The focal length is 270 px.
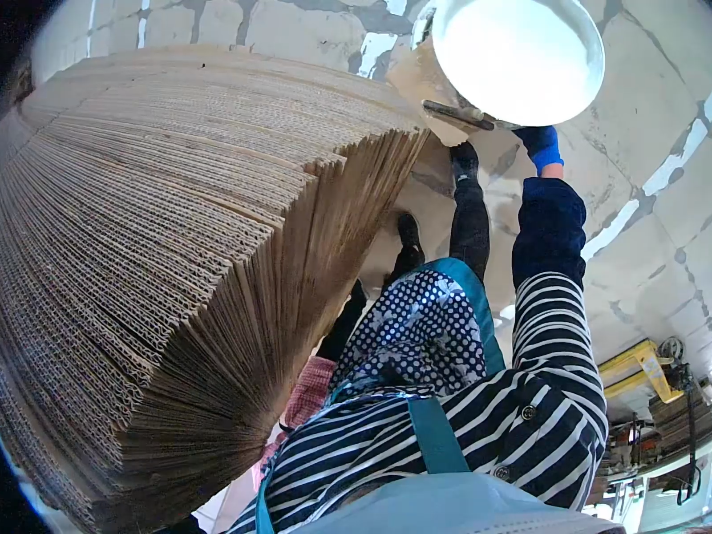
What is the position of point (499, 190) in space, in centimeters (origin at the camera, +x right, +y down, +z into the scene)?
(49.8, -27.4, 84.1)

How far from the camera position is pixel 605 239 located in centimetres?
74.9

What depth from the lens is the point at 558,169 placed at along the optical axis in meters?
0.372

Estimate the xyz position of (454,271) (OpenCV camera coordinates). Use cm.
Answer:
(21.7, 0.9, 58.0)

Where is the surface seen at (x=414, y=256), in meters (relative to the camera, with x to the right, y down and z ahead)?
(0.232, -0.041, 1.081)

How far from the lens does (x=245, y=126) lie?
241 mm

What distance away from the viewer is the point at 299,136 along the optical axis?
0.820ft

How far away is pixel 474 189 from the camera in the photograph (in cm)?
74.1

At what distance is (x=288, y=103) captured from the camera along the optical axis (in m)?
0.315

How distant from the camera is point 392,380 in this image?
45.4 centimetres

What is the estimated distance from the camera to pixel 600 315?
40.04 inches

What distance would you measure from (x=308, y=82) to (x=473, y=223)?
21.24 inches

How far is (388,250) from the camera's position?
1.077m
